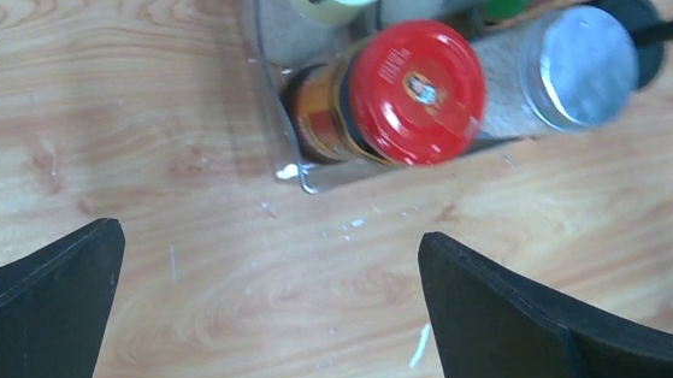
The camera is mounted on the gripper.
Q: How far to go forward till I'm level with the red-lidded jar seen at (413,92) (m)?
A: To be level with the red-lidded jar seen at (413,92), the gripper must still advance 0.091 metres.
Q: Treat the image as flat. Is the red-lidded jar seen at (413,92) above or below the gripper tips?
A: The red-lidded jar seen at (413,92) appears above the gripper tips in the image.
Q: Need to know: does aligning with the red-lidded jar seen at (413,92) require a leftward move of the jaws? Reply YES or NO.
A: NO
